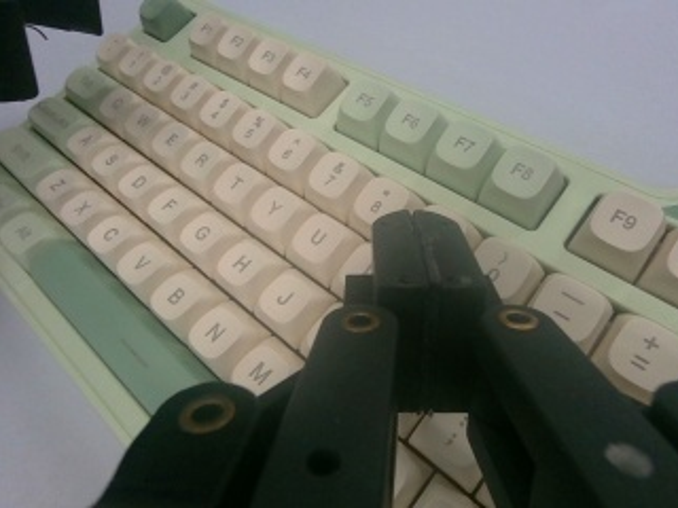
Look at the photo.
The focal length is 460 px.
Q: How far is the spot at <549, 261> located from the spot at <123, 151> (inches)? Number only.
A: 6.0
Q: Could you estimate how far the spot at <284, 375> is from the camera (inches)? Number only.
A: 4.5
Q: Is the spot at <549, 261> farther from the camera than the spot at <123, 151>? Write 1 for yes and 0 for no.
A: 0
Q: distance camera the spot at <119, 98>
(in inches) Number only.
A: 7.5
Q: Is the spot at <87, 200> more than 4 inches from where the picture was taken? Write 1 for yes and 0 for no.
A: 1
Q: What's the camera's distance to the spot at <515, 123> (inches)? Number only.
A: 7.0
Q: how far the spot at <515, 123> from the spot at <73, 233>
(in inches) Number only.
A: 6.7
